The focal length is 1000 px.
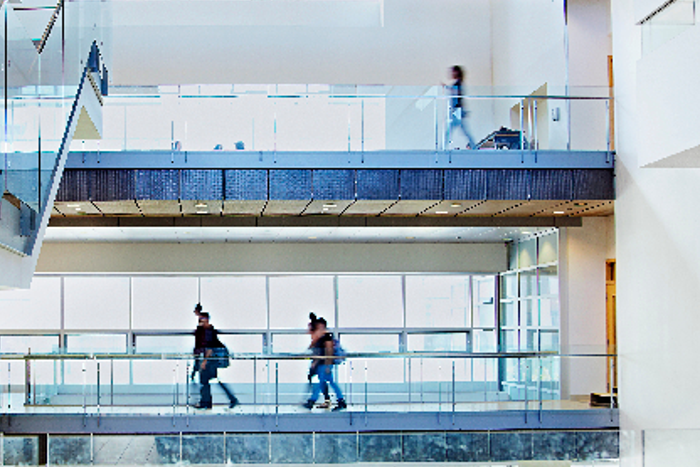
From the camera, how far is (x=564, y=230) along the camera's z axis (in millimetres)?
17438

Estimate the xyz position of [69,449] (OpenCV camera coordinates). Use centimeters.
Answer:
(-370, 286, 1273)

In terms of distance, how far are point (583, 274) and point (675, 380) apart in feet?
13.9

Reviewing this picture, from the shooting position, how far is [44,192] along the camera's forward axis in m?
7.93

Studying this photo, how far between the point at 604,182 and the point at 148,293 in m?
10.0

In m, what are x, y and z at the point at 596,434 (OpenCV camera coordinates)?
(3.47, 2.89, 14.64)

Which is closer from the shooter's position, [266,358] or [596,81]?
[266,358]

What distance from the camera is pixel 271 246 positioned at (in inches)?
790

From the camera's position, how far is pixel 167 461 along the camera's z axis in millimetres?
12741

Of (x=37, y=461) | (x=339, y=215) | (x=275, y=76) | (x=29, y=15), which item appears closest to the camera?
(x=29, y=15)

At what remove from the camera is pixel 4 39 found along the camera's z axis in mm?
6919

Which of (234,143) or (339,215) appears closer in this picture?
(234,143)

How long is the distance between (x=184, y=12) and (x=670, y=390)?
12.6 metres

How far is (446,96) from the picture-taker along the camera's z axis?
48.6ft

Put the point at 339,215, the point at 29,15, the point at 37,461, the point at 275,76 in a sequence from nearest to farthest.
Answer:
the point at 29,15
the point at 37,461
the point at 339,215
the point at 275,76

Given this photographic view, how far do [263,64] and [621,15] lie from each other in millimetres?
8522

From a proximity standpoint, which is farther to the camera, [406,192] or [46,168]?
[406,192]

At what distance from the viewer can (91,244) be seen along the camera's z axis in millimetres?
19637

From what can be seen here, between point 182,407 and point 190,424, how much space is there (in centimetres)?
25

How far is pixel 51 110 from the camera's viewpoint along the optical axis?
8.37 metres

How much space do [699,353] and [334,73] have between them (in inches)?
432

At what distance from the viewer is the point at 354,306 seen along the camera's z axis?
21482 millimetres

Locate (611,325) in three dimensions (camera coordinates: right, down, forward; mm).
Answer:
(4231, 1539, 17028)
